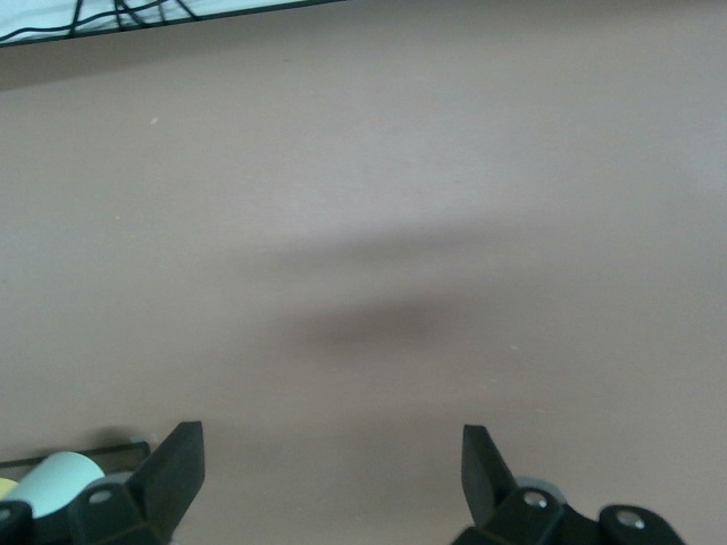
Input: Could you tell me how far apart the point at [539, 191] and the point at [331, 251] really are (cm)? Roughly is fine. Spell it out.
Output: Twenty-two centimetres
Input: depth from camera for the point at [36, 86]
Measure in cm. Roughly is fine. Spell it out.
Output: Forty-five centimetres
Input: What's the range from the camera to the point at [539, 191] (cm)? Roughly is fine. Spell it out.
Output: Forty-five centimetres
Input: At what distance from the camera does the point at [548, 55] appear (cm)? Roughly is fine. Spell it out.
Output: Forty-three centimetres
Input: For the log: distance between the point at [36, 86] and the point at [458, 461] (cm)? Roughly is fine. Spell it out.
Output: Sixty centimetres
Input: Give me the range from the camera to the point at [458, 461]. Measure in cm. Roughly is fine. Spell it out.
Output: Fifty centimetres
